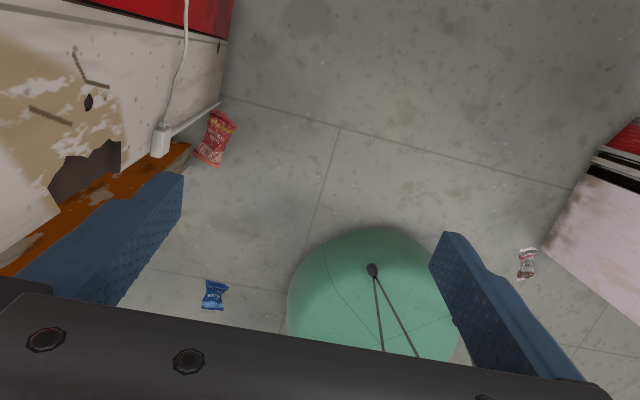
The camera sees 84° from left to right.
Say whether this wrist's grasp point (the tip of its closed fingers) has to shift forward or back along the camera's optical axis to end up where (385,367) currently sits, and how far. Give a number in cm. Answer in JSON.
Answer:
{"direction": "back", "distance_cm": 9.0}

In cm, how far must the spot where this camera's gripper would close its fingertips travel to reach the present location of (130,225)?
7.2

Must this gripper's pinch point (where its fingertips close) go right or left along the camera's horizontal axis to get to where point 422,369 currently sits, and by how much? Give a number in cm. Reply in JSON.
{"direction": "right", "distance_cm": 2.1}

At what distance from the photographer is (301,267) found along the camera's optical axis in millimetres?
1089

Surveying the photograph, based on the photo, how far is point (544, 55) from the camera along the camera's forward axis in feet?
3.15

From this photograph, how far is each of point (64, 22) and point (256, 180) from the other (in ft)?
2.57

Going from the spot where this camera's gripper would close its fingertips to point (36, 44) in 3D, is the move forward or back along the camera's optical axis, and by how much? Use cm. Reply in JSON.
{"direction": "forward", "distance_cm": 7.4}

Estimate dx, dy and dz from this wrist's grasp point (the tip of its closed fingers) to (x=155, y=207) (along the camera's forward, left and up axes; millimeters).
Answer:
(-36, 51, 8)

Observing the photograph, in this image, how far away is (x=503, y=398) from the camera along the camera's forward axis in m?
0.06

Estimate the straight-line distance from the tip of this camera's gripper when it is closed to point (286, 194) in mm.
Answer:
906

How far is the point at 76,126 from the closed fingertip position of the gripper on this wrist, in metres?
0.26

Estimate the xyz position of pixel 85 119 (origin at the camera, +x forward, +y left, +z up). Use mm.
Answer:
(305, 203, 70)

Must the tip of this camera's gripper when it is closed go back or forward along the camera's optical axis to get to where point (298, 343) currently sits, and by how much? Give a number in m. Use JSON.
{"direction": "back", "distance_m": 0.090}

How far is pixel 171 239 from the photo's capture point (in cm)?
107.9

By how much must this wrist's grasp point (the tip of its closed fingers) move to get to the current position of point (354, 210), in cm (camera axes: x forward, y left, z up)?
(93.7, -10.9, -2.2)

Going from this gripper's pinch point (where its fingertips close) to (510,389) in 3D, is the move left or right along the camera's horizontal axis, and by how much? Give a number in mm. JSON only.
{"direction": "right", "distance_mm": 38}

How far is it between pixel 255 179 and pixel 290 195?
0.11 meters

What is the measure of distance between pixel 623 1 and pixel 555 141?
14.91 inches

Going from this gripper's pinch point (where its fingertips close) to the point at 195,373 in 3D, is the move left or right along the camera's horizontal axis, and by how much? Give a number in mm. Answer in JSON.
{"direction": "left", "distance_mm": 16}

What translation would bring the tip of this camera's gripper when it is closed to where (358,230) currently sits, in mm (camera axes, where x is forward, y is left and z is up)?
(942, -122, -84)
